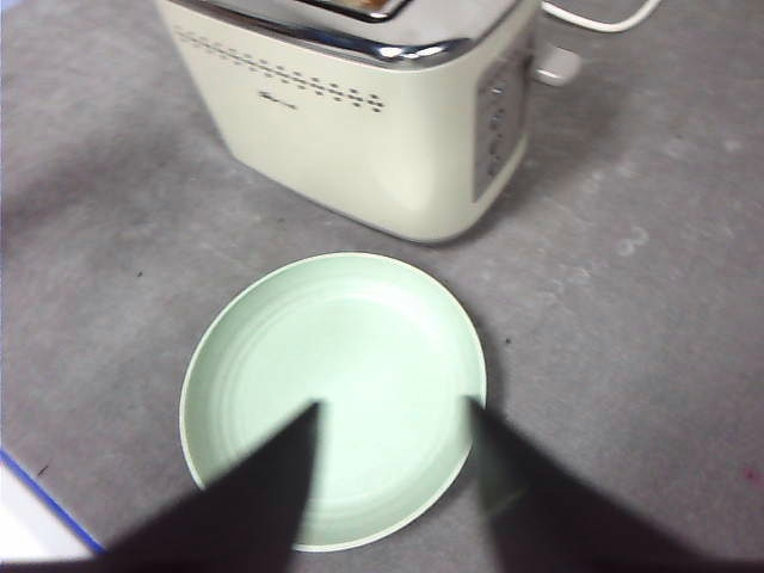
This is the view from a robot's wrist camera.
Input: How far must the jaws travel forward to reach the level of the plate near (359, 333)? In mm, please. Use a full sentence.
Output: In the pointing direction, the distance still to close between the jaws and the plate near (359, 333) is 245 mm.
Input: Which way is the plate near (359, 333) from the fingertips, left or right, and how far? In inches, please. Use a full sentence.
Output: The arm's lateral step to align the jaws with the plate near (359, 333) is 0.9 in left.
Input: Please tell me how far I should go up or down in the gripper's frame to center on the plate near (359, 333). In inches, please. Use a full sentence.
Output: The up/down offset of the plate near (359, 333) from the tool axis, in the end effector's frame, is 4.0 in down.
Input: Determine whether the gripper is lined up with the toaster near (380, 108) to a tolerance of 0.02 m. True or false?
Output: False
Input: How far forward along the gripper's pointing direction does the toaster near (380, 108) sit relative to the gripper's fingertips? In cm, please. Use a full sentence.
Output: Along where the gripper points, the separation between its tips and the toaster near (380, 108) is 21.7 cm.
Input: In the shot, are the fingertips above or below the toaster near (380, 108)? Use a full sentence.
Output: The fingertips appear below the toaster near (380, 108) in the shot.
